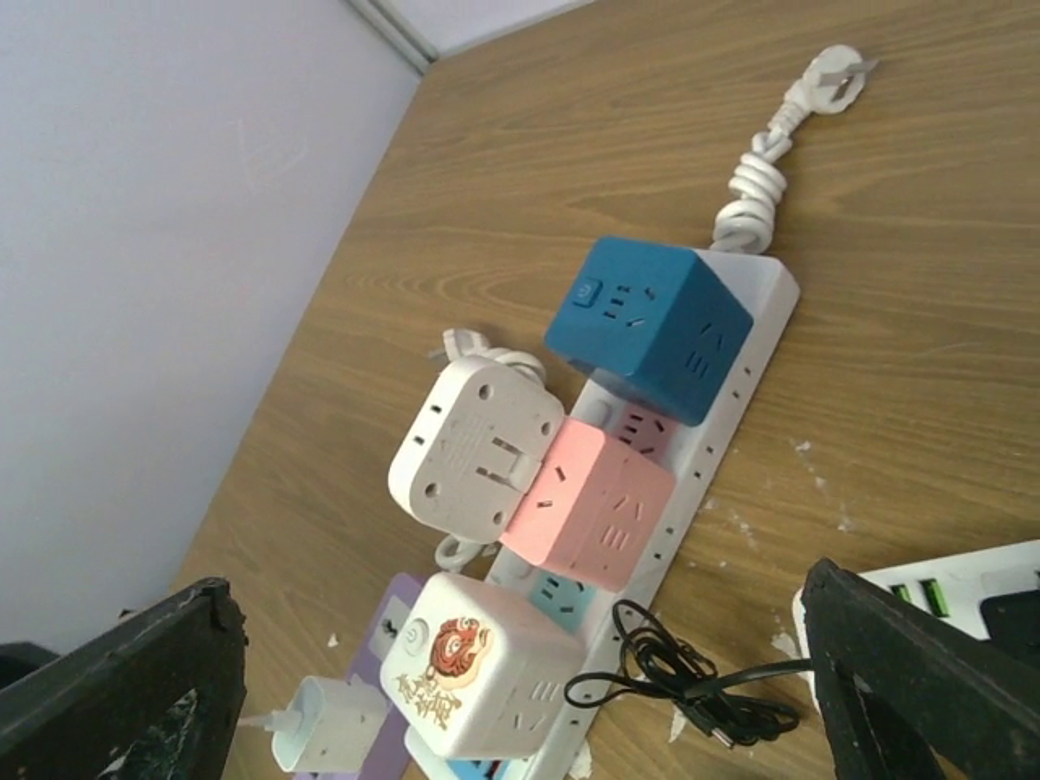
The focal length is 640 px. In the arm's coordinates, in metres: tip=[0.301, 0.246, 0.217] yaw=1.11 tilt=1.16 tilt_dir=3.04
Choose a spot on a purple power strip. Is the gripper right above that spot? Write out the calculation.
Purple power strip: pixel (387, 743)
Spot straight below the gripper: (874, 718)
Error right in the image ≈ -0.246 m
Error up in the image ≈ 0.002 m
Image right, in the arm's axes = (cos(yaw), sin(yaw)) = (cos(1.11), sin(1.11)) = (0.445, 0.896)
Image up, in the arm's axes = (-sin(yaw), cos(yaw)) = (-0.896, 0.445)
Move = error right × image right + error up × image up = -0.246 × (0.445, 0.896) + 0.002 × (-0.896, 0.445) = (-0.111, -0.220) m
Target = tip + move = (0.301, 0.246) + (-0.111, -0.220) = (0.190, 0.026) m
Length of the move = √((-0.111)² + (-0.220)²) = 0.246 m
Lined up (within 0.02 m)? 0.246 ≥ 0.02, so no
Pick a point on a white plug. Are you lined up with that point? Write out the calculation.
White plug: pixel (467, 462)
Spot straight below the gripper: (874, 718)
Error right in the image ≈ -0.086 m
Error up in the image ≈ 0.080 m
Image right, in the arm's axes = (cos(yaw), sin(yaw)) = (cos(1.11), sin(1.11)) = (0.445, 0.896)
Image up, in the arm's axes = (-sin(yaw), cos(yaw)) = (-0.896, 0.445)
Move = error right × image right + error up × image up = -0.086 × (0.445, 0.896) + 0.080 × (-0.896, 0.445) = (-0.110, -0.041) m
Target = tip + move = (0.301, 0.246) + (-0.110, -0.041) = (0.191, 0.205) m
Length of the move = √((-0.110)² + (-0.041)²) = 0.117 m
Lined up (within 0.02 m)? 0.117 ≥ 0.02, so no
